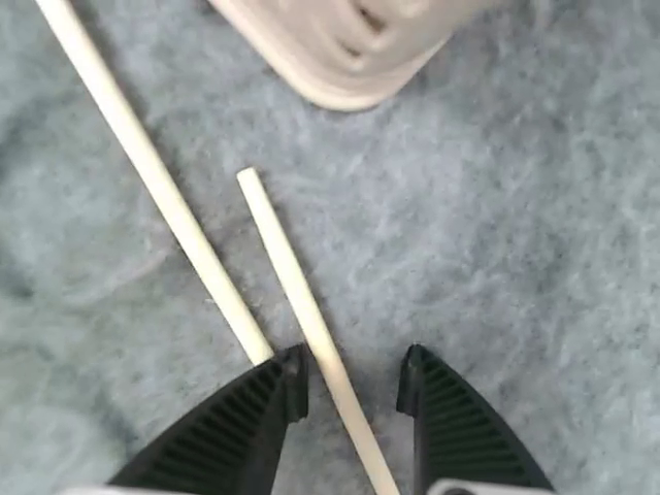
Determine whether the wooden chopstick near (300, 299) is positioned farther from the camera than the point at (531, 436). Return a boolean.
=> false
